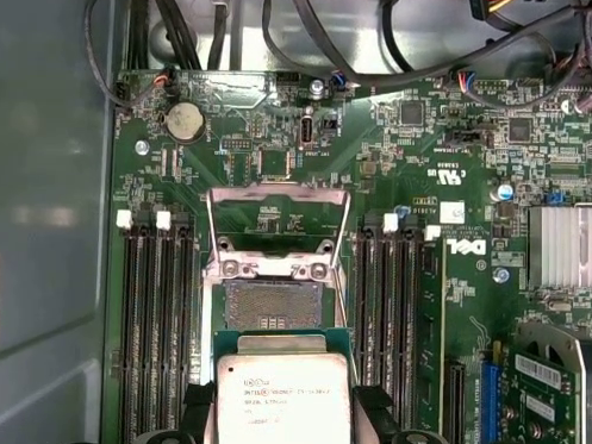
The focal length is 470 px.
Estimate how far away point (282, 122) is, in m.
0.257
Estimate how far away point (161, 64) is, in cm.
27.8
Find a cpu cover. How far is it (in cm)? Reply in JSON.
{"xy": [276, 189], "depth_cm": 25.5}
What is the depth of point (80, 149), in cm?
22.1
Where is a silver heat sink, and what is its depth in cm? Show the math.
Pixel: (578, 246)
Edge pixels: (578, 206), (578, 287)
Span in pixels = 287 − 206 = 81 px
Physical span ≈ 4.2 cm
Depth = focal length × physical span ÷ span in pixels = 470 × 4.2 ÷ 81 = 24.4 cm
